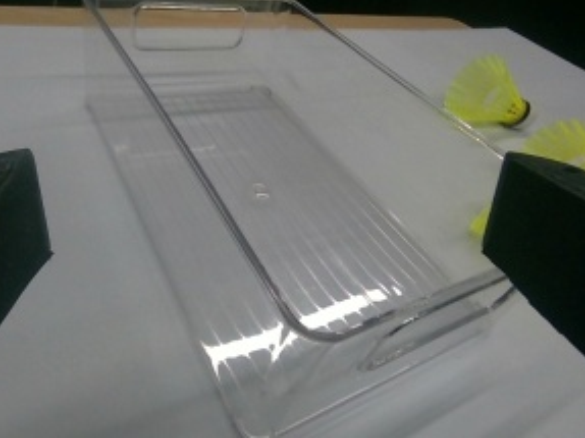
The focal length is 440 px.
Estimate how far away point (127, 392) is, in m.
0.17
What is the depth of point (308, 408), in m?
0.18
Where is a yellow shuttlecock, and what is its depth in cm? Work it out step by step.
Position in the image: (486, 100)
Endpoints: (465, 68), (497, 122)
Apparent size = sqrt((497 - 465)^2 + (122 - 68)^2) = 63 px
True size: about 5.9 cm
Depth = focal length * true size / apparent size = 440 * 5.9 / 63 = 41.2 cm
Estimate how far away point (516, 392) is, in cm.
20.4
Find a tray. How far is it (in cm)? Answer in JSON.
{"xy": [308, 180], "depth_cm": 29.6}
